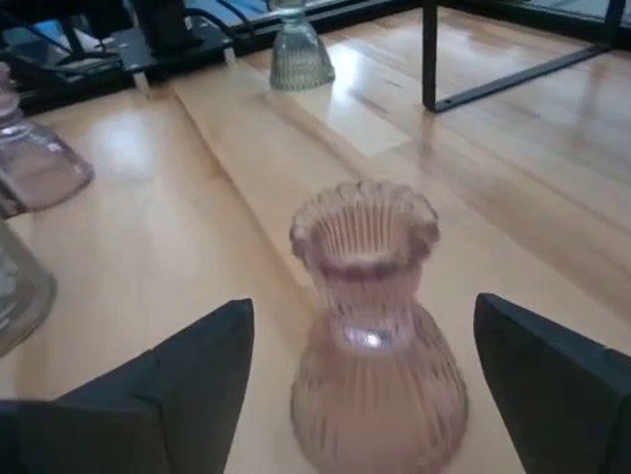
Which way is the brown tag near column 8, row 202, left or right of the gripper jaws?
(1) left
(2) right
(1) left
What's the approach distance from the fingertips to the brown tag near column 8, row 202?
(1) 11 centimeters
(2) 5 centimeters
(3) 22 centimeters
(3) 22 centimeters
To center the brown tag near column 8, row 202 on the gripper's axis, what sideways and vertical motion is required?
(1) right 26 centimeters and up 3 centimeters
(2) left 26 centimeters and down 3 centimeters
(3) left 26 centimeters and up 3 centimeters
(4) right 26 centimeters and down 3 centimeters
(2) left 26 centimeters and down 3 centimeters
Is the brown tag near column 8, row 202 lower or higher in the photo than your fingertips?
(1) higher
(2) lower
(1) higher
